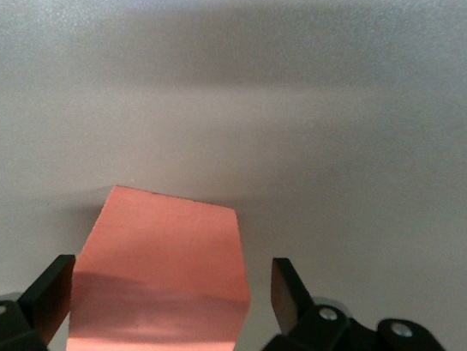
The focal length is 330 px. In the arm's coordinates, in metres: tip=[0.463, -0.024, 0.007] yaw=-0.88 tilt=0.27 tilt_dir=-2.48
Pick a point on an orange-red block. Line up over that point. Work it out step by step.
Orange-red block: at (159, 275)
Going straight down, the gripper lands at: (176, 253)
Gap right in the picture ~ -0.001 m
Gap up in the picture ~ 0.035 m, ignoring height (the point only appears below the landing spot because of the viewpoint)
Picture right, in the arm's axes = (cos(yaw), sin(yaw)) = (cos(-0.88), sin(-0.88)) = (0.637, -0.771)
Picture up, in the arm's axes = (-sin(yaw), cos(yaw)) = (0.771, 0.637)
Move = gap right * picture right + gap up * picture up = -0.001 * (0.637, -0.771) + 0.035 * (0.771, 0.637) = (0.026, 0.023) m
Goal = tip + move = (0.463, -0.024) + (0.026, 0.023) = (0.489, -0.001) m
Distance to move = sqrt(0.026**2 + 0.023**2) = 0.035 m
Lined up before moving (within 0.02 m)? 0.035 >= 0.02, so no
